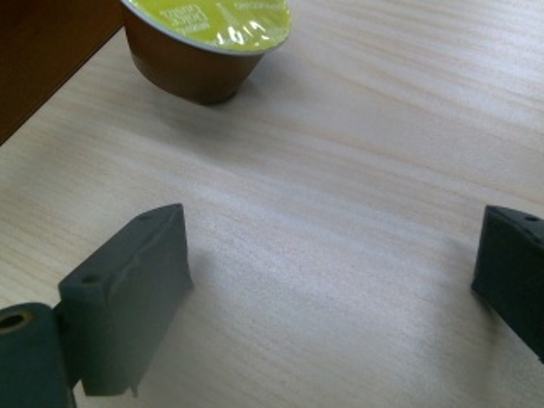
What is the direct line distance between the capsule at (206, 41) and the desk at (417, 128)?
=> 7.3 cm
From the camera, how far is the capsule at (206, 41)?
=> 9.9 cm
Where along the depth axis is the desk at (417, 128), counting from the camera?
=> 12.3 cm
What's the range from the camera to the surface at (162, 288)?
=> 7.8 cm
